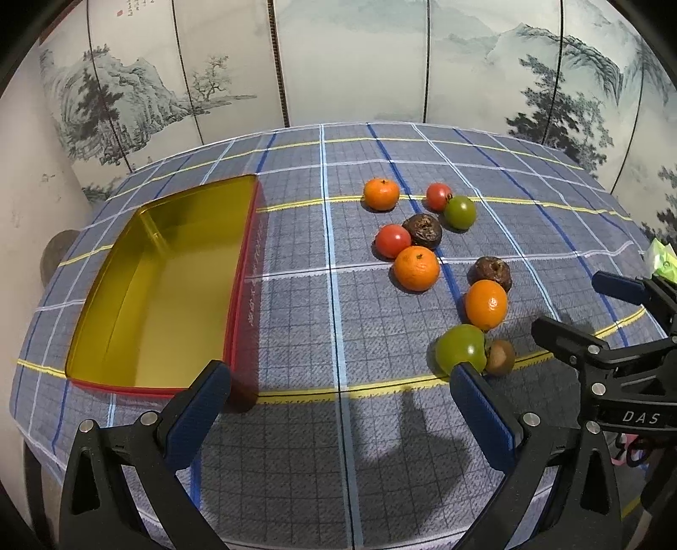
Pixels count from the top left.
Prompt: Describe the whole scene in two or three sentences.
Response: A box with a gold interior and red sides sits to the left of a group of small round items in orange, red, green and brown. Black gripper parts reach in from the bottom and right edges. Panels painted with misty mountains and trees stand in the background.

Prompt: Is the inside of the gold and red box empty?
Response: Yes, it is empty.

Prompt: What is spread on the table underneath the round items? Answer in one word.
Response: Tablecloth

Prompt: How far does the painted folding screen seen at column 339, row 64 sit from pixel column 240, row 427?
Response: roughly 92.9 centimeters

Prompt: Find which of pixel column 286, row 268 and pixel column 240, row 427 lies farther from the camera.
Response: pixel column 286, row 268

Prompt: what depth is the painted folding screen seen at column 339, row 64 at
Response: roughly 60.4 centimeters

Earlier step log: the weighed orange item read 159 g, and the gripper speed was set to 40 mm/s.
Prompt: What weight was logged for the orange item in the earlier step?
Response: The logged weight was 159 g.

